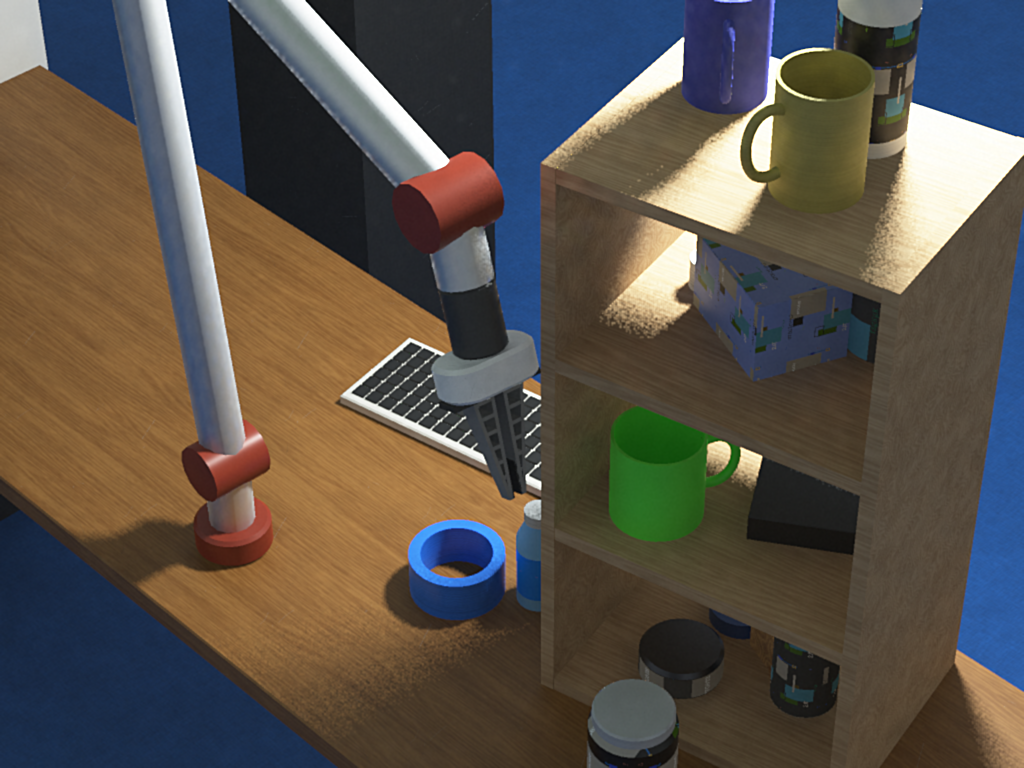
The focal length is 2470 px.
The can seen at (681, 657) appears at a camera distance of 8.0 ft.
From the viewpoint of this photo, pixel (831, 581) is 7.4 ft away.
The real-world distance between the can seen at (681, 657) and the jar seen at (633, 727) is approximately 0.7 ft.
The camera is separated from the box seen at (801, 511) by 7.6 ft.
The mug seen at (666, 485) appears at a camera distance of 7.4 ft.
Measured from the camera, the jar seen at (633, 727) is 7.3 ft away.
